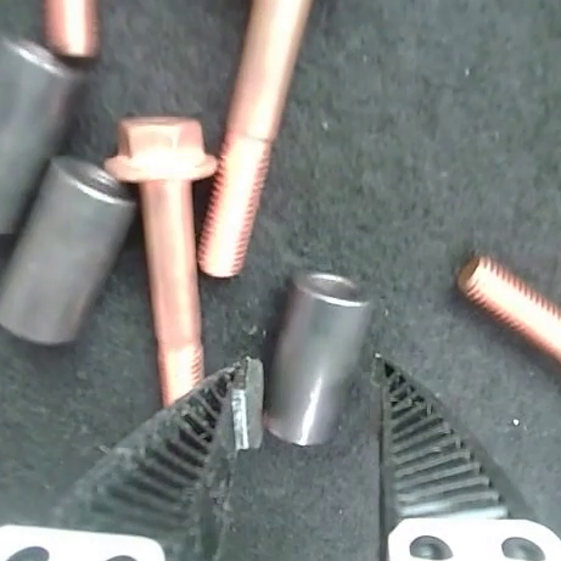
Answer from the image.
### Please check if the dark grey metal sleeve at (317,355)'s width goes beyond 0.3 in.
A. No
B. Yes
B. Yes

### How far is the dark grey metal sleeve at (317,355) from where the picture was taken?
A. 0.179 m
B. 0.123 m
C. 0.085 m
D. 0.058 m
B. 0.123 m

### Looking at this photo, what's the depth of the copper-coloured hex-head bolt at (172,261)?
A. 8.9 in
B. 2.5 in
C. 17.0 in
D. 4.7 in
D. 4.7 in

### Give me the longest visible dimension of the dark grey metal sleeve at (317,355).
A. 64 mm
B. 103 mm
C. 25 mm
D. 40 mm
D. 40 mm

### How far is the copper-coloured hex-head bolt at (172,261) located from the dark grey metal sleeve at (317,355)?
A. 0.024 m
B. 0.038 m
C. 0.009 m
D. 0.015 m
B. 0.038 m

